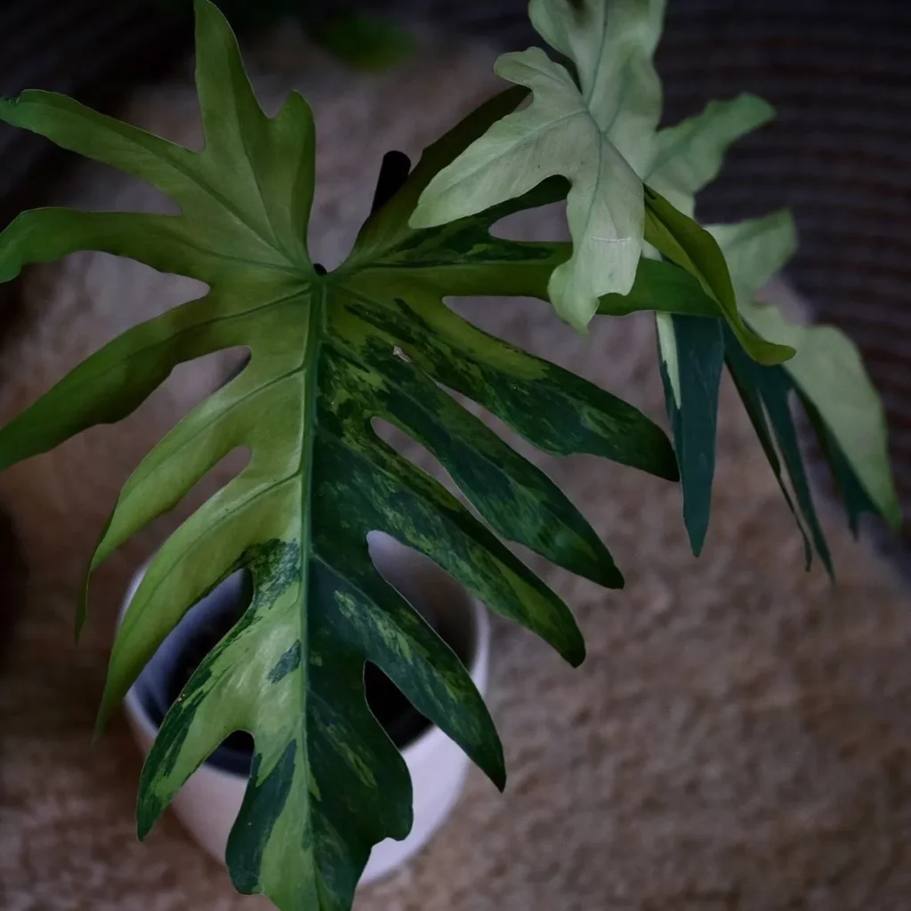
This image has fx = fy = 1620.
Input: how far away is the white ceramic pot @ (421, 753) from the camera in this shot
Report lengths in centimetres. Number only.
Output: 55.5
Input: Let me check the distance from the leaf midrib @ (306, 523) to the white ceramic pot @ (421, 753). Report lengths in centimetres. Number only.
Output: 11.7
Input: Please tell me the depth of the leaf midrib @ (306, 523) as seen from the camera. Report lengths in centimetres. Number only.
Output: 47.9
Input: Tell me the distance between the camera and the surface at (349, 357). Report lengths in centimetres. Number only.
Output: 49.4
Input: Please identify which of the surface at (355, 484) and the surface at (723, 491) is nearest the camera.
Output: surface at (355, 484)
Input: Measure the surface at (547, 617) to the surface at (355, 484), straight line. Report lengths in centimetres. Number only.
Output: 7.0
